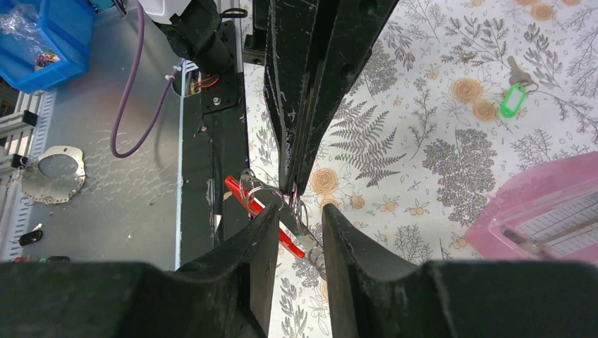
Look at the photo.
> I need the approach-axis distance from the fingertips to the green plastic tag at (515, 95). (Unit: inches)
about 10.0 inches
> How should I move, left or right, to get my gripper in line with the green plastic tag at (515, 95)?
right
